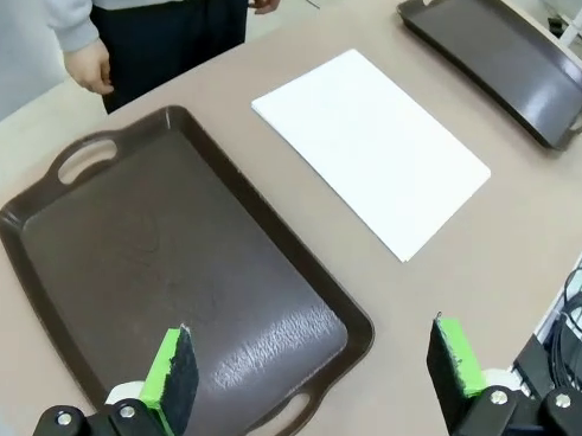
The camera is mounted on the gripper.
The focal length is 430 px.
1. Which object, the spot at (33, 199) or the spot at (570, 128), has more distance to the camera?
spot at (570, 128)
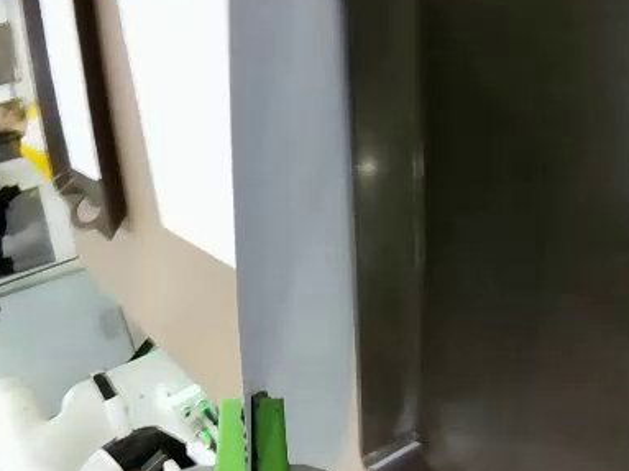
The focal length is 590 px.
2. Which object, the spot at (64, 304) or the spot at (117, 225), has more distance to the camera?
spot at (64, 304)
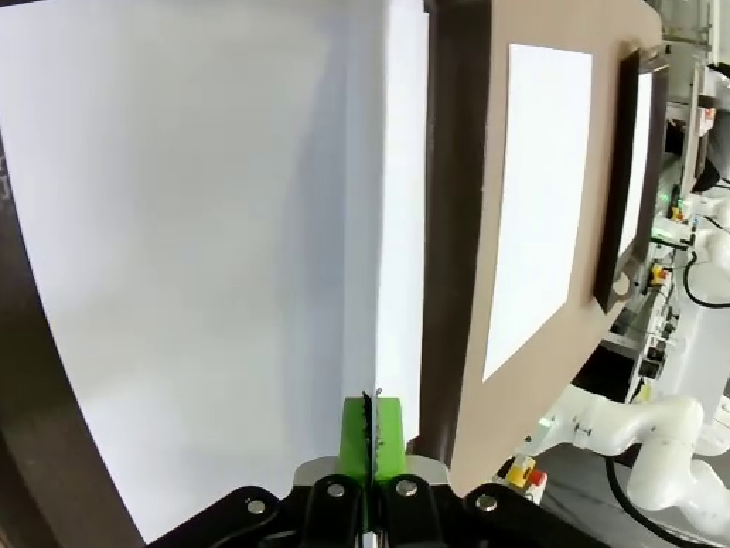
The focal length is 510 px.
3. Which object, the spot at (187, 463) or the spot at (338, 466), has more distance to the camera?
spot at (187, 463)
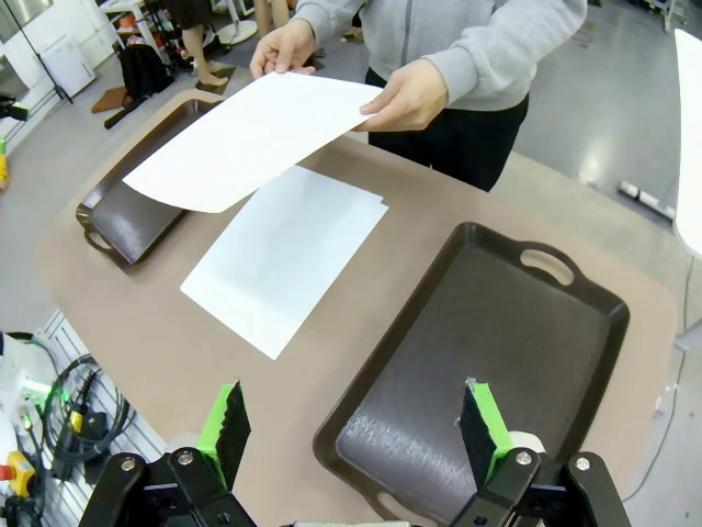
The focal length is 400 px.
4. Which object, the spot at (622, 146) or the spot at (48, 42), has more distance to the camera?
spot at (48, 42)
